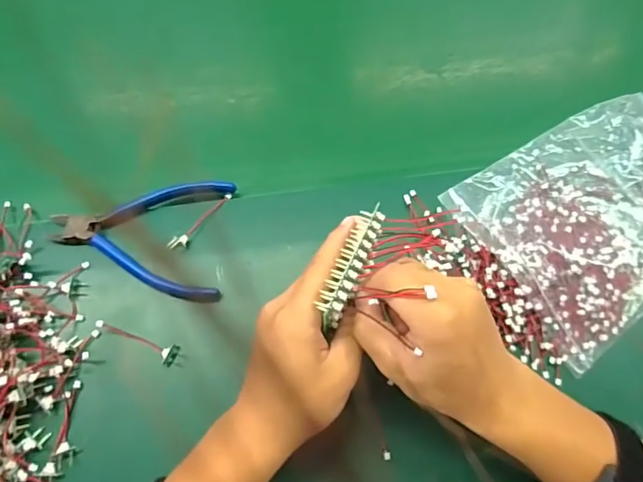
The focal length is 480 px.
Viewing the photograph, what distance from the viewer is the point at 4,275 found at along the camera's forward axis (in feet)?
1.233

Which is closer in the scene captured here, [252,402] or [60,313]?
[252,402]

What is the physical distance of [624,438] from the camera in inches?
11.15

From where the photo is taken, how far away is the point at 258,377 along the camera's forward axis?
28.3 cm

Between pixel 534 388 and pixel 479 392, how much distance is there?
0.043m

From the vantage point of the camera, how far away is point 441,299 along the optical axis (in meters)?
0.258

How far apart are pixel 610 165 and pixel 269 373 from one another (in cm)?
35.2

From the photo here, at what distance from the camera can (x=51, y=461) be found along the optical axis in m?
0.333

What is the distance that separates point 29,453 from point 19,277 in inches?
5.15

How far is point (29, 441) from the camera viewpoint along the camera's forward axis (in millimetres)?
337

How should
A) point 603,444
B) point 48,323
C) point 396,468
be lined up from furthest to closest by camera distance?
point 48,323, point 396,468, point 603,444

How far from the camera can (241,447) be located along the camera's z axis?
27.4 centimetres

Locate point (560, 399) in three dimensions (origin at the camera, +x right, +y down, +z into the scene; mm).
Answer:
(151, 100, 290)

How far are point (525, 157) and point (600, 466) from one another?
249 mm

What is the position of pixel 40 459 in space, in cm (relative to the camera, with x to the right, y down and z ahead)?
(-18.6, 14.6, 33.1)

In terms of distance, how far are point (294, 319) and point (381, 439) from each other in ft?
0.411

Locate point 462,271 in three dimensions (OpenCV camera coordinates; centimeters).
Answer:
(11.5, 2.5, 38.0)

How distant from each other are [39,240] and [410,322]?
31.0 centimetres

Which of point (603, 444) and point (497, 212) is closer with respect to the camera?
point (603, 444)

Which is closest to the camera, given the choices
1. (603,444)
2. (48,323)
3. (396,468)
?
(603,444)

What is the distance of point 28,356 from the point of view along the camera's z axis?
1.198ft

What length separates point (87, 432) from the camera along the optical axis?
0.344m
